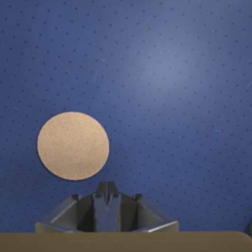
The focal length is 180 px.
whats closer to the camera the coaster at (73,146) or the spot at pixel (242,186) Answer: the coaster at (73,146)
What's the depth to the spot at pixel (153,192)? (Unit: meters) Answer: 0.248 m
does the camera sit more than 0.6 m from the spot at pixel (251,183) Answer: no
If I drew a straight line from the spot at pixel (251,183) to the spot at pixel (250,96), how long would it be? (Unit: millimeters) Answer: 115 mm
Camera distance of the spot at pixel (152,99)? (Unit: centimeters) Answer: 21.7 cm
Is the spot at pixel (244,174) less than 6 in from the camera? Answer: no
